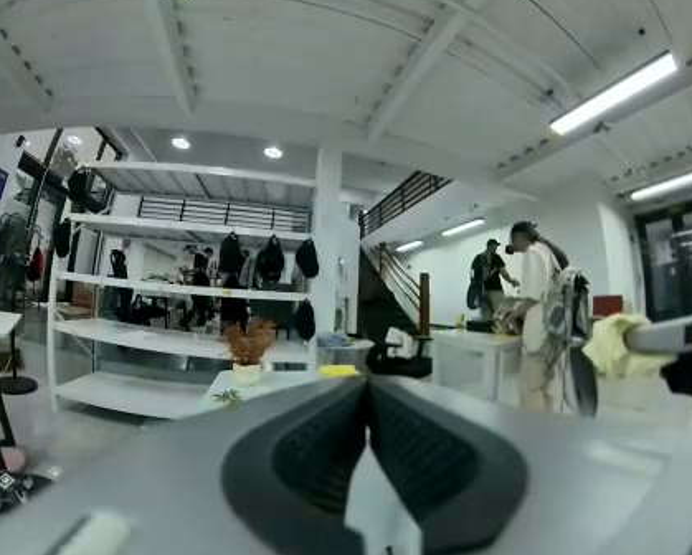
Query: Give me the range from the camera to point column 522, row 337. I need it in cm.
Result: approximately 127.6cm
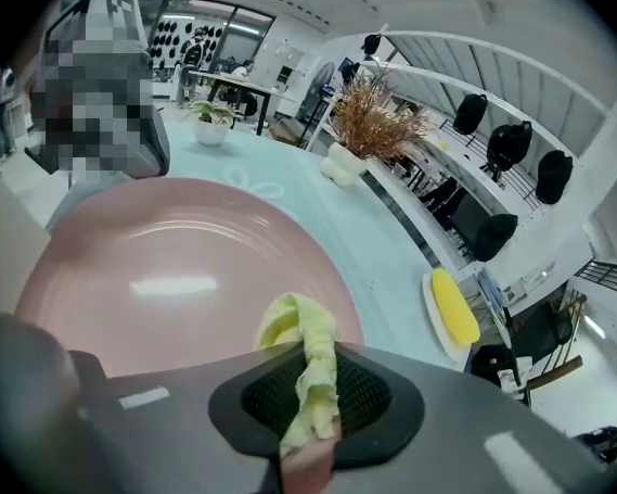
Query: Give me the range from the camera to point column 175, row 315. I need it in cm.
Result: approximately 9.0cm
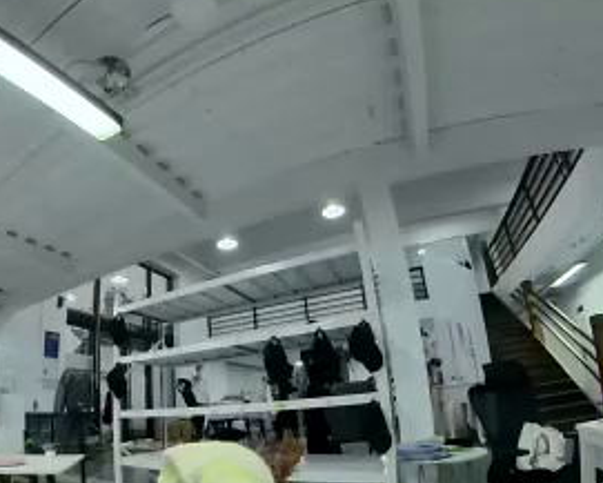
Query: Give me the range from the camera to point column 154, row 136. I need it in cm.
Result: approximately 226.3cm
